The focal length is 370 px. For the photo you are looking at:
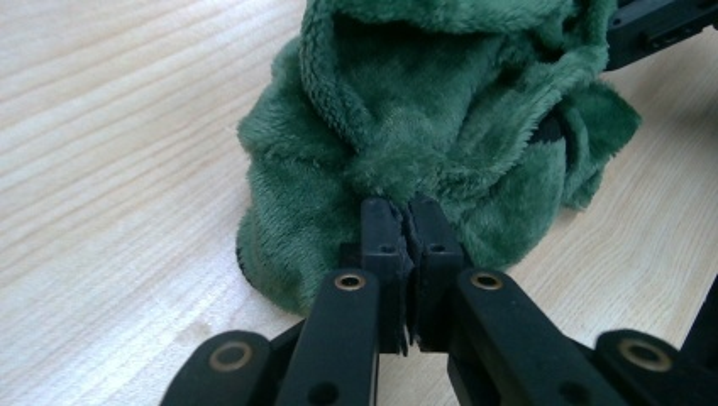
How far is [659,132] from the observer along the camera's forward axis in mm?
202

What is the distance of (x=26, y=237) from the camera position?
0.400ft

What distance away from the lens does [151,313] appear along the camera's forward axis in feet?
0.396

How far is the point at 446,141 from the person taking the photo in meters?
0.101

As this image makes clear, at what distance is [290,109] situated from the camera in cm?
9.5

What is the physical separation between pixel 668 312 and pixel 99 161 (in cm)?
24.1

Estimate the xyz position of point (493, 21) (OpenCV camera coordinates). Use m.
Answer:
(0.038, -0.052, 0.104)

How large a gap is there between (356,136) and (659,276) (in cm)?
16.1

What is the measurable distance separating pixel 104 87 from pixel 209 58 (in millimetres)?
43

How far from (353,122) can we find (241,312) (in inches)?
3.02

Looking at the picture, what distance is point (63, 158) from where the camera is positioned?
134mm

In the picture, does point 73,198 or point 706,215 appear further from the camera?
point 706,215

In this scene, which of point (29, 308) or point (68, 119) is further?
point (68, 119)

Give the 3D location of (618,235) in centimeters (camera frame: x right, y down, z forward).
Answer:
(12.1, 1.5, 17.0)

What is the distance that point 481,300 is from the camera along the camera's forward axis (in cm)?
6.5

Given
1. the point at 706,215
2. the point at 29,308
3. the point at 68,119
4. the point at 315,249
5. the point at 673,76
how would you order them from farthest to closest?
the point at 673,76
the point at 706,215
the point at 68,119
the point at 29,308
the point at 315,249

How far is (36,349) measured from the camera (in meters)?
0.111

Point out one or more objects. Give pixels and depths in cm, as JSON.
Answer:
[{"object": "cloth", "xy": [441, 102], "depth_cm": 12.0}]
